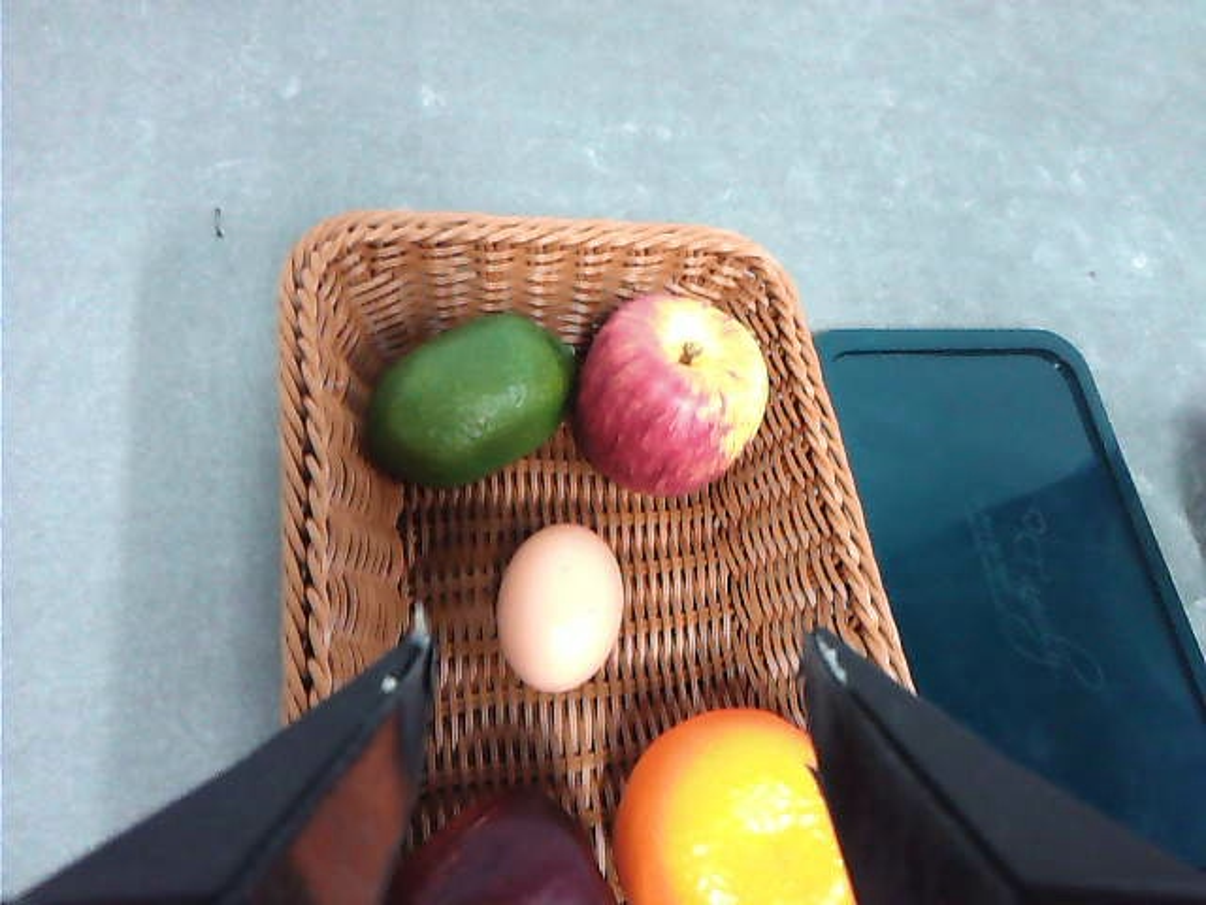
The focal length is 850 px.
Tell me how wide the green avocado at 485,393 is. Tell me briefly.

Just about 2.0 inches.

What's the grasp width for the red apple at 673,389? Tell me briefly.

Probably around 2.6 inches.

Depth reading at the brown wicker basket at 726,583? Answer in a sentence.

The depth is 13.6 inches.

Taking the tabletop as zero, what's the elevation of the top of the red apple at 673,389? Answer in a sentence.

It reaches 3.2 inches.

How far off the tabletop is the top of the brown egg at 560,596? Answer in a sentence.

Its top is 2.0 inches up.

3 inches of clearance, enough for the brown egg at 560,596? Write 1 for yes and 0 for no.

1

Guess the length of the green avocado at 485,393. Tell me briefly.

3.3 inches, roughly.

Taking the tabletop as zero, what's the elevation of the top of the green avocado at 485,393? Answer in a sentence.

Its top is 2.6 inches up.

